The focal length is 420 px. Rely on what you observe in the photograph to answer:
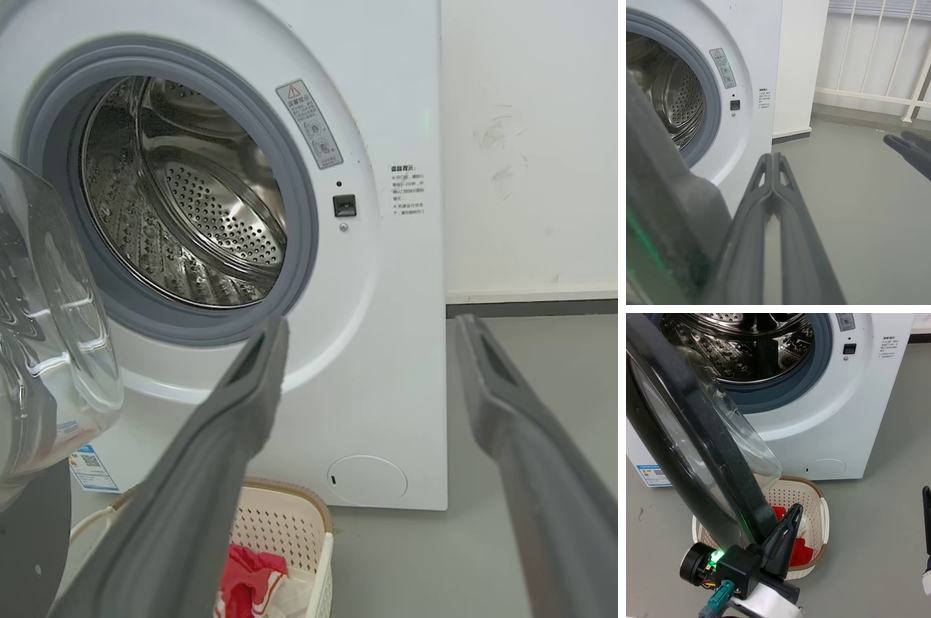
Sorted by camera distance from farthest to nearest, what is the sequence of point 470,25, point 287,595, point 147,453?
point 470,25 > point 147,453 > point 287,595

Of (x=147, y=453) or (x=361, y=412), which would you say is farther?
(x=147, y=453)

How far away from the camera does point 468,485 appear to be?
664 millimetres

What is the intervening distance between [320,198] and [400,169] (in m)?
0.090

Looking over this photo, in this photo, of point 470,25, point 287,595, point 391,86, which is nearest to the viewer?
point 391,86

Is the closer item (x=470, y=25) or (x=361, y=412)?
(x=361, y=412)

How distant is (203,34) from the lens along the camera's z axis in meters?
0.386

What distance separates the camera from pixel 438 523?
2.030 ft

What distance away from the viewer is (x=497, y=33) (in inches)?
30.95

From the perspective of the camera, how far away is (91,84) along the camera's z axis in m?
0.435

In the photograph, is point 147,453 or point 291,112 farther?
point 147,453

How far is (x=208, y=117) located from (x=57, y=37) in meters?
0.393

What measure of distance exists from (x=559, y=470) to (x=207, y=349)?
0.532 meters

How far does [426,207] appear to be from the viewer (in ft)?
1.284

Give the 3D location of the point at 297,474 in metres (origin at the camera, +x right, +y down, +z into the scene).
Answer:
(-0.017, 0.241, 0.627)

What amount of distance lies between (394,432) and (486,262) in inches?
24.56

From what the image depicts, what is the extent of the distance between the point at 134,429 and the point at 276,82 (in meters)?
0.519

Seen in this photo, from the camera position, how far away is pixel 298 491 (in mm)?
541

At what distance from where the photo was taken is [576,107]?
2.652ft

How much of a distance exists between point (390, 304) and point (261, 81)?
25.1 centimetres

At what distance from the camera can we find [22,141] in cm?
48.6

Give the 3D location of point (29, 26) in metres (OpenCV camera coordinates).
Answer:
(-0.263, -0.267, 0.419)

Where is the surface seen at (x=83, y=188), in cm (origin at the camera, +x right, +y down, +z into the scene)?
(-28.7, -15.5, 57.7)
